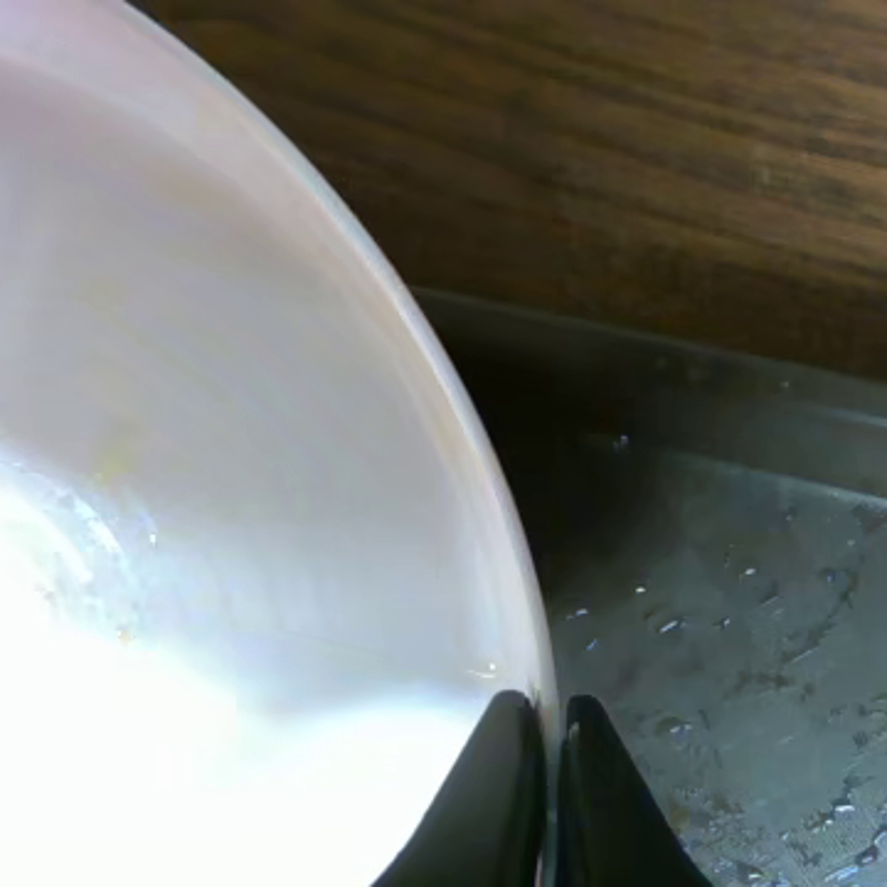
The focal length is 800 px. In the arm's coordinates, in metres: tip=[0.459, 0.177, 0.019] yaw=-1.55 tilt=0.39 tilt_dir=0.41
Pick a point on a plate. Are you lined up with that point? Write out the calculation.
Plate: at (62, 496)
Where the gripper would land: (569, 664)
Error right in the picture ≈ -0.082 m
Error up in the picture ≈ 0.023 m
Picture right, in the arm's axes = (cos(yaw), sin(yaw)) = (cos(-1.55), sin(-1.55)) = (0.021, -1.000)
Picture up, in the arm's axes = (-sin(yaw), cos(yaw)) = (1.000, 0.021)
Move = error right · picture right + error up · picture up = -0.082 · (0.021, -1.000) + 0.023 · (1.000, 0.021) = (0.021, 0.082) m
New position = tip + move = (0.459, 0.177) + (0.021, 0.082) = (0.480, 0.259) m
Distance to move = √(0.021² + 0.082²) = 0.085 m
Lined up (within 0.02 m)? 0.085 ≥ 0.02, so no
